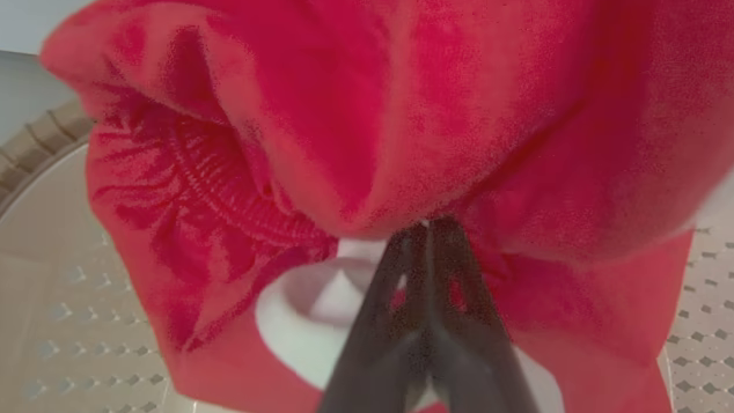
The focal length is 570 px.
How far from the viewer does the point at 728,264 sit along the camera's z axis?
20.0cm

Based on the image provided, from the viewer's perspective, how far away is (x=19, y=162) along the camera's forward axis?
0.558 feet

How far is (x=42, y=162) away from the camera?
0.577 ft

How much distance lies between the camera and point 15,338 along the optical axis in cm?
19.6

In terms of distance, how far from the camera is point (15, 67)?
0.333 metres

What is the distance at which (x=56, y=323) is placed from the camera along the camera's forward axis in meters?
0.213

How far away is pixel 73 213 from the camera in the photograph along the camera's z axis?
0.197 meters

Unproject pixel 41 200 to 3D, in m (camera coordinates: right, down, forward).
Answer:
(-0.097, -0.002, 0.184)

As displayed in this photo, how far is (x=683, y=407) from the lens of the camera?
0.841ft

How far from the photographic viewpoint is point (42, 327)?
0.677 ft
